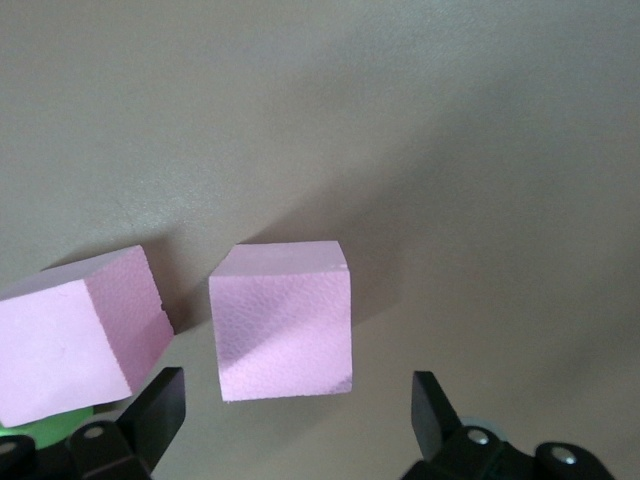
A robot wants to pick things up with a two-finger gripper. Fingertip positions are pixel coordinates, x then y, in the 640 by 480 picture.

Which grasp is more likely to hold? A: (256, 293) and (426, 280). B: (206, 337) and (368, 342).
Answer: B

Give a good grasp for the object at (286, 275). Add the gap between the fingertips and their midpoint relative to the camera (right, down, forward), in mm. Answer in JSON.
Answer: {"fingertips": [[206, 316], [365, 305]], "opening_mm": 82, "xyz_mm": [-19, 34, 201]}

